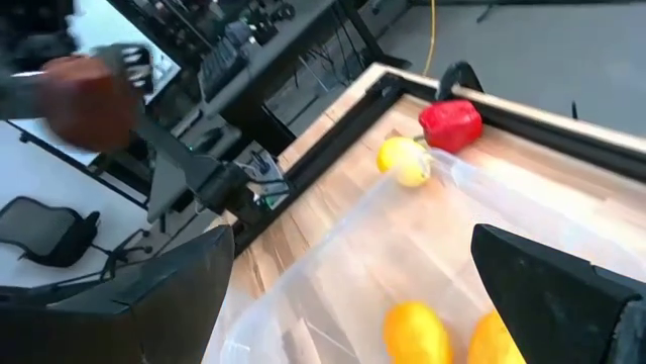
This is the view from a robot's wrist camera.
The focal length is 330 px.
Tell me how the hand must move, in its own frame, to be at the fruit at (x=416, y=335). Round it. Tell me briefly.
Shift 6 centimeters right, 15 centimeters down and 11 centimeters forward.

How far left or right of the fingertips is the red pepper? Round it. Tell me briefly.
Maybe 14 centimeters right.

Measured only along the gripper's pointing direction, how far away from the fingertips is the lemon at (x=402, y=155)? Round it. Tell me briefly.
About 32 centimeters.

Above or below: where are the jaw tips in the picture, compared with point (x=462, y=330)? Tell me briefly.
In the picture, the jaw tips are above point (x=462, y=330).

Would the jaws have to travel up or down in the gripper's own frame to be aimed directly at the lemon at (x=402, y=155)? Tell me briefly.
Go down.

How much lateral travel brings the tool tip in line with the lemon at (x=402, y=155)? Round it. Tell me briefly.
Something like 8 centimeters right.

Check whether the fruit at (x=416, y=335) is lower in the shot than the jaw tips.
Yes.

